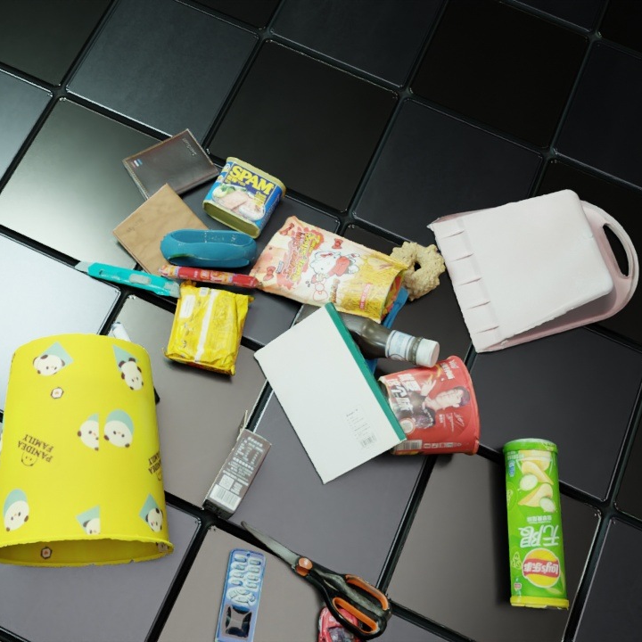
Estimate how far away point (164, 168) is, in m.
1.257
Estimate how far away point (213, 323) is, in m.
1.156
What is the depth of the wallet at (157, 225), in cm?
122.3
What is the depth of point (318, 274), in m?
1.153
